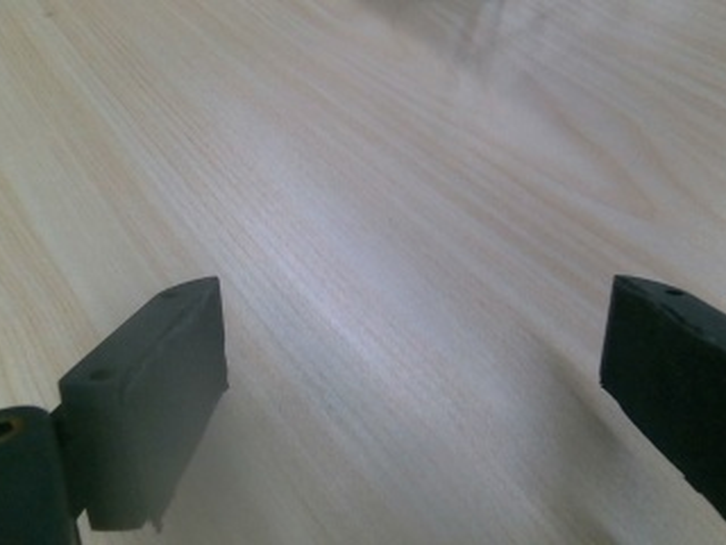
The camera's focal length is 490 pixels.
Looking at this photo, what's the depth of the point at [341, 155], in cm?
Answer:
~14.9 centimeters
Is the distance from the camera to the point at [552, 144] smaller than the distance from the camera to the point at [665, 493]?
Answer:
No
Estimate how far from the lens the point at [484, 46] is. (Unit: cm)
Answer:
~17.4 centimeters
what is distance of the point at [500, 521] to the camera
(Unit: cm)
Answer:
~9.8 centimeters
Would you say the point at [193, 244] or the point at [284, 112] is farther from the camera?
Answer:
The point at [284, 112]
